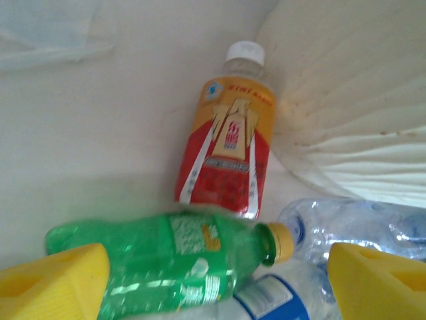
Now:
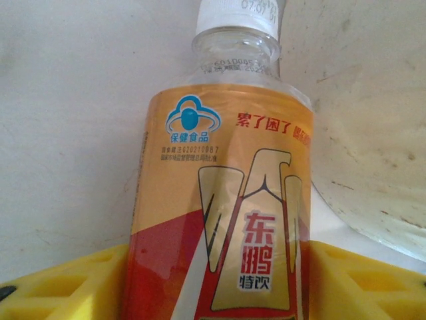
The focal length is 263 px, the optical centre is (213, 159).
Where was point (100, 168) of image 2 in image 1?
[150, 109]
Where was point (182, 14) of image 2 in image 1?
[199, 39]
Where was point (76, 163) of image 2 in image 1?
[139, 104]
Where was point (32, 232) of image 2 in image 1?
[114, 134]
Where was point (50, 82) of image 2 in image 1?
[131, 63]
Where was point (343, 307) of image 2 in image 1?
on the gripper
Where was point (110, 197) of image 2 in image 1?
[153, 124]
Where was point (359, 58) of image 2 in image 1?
[280, 63]
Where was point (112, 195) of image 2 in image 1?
[154, 124]
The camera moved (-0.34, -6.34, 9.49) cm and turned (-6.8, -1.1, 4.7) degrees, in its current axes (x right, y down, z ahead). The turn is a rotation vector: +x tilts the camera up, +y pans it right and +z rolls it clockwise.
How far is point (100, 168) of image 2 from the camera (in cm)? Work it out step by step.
Match in image 1: (150, 109)
Lens distortion: small
Corrected for the turn = (150, 109) rotated by (6.8, 1.1, -4.7) degrees = (148, 81)
Shift in y = 81 - 168 = -87 px
Pixels from centre = 81 - 159 = -78 px
Depth = (focal length * move down - pixels from centre * move ahead) / shift = (263 * (-6.34) - (-78) * 9.49) / (-87) = (-1667.42 - (-740.22)) / (-87) = -927.2 / (-87) = 10.7 cm
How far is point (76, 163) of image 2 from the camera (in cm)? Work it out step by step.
Match in image 1: (139, 104)
Lens distortion: small
Corrected for the turn = (139, 104) rotated by (6.8, 1.1, -4.7) degrees = (137, 77)
Shift in y = 77 - 163 = -86 px
Pixels from centre = 77 - 159 = -82 px
Depth = (focal length * move down - pixels from centre * move ahead) / shift = (263 * (-6.34) - (-82) * 9.49) / (-86) = (-1667.42 - (-778.18)) / (-86) = -889.24 / (-86) = 10.3 cm
